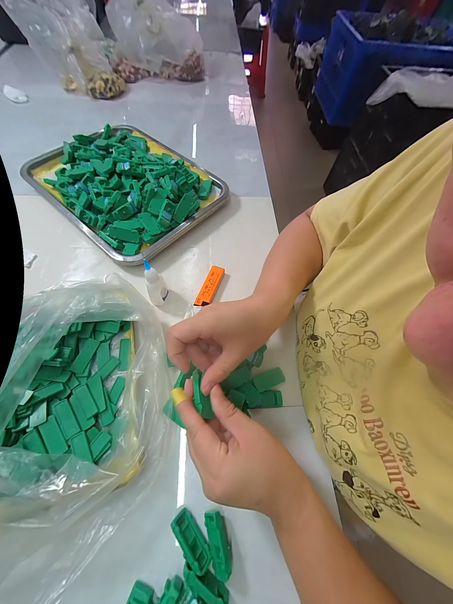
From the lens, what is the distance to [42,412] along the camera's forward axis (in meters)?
0.236

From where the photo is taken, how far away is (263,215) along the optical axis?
1.444 ft

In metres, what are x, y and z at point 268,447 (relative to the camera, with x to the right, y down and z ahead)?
(0.035, 0.122, 0.181)

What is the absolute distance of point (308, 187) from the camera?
1881 millimetres

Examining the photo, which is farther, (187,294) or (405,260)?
(187,294)

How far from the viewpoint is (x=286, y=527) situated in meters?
0.172

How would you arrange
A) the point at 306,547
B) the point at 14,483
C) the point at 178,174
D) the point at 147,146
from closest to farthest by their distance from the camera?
the point at 306,547
the point at 14,483
the point at 178,174
the point at 147,146

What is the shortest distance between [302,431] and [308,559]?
11.2 cm

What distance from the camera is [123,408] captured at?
0.245 meters

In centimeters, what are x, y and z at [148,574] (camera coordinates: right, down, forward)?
(-7.4, 25.7, 20.4)

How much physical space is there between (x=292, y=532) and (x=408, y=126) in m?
1.591

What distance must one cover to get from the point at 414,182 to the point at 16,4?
36.15 inches

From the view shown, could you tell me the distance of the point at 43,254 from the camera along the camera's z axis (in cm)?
36.6

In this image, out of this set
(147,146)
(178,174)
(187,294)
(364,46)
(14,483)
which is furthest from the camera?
(364,46)

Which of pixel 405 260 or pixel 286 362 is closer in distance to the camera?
pixel 405 260

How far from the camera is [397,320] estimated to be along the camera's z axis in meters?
0.194

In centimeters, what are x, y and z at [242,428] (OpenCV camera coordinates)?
(1.4, 11.0, 18.8)

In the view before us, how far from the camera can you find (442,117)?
1017 millimetres

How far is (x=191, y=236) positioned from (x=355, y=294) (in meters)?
0.286

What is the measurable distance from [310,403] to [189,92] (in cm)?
94.8

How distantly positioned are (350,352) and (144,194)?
38.2cm

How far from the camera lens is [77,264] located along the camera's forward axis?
14.12 inches
